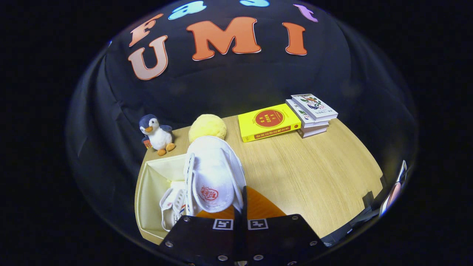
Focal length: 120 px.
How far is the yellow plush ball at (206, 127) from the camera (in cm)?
48.7
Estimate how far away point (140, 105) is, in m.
0.604
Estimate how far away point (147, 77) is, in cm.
47.5
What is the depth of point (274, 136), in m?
0.526
